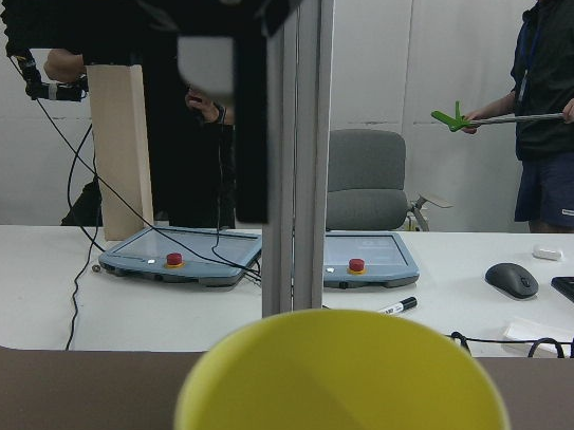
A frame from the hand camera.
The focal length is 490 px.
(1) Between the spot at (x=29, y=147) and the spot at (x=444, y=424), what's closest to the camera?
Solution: That's the spot at (x=444, y=424).
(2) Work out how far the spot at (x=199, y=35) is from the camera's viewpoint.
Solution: Its depth is about 25.3 cm.
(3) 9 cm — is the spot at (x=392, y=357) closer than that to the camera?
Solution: No.
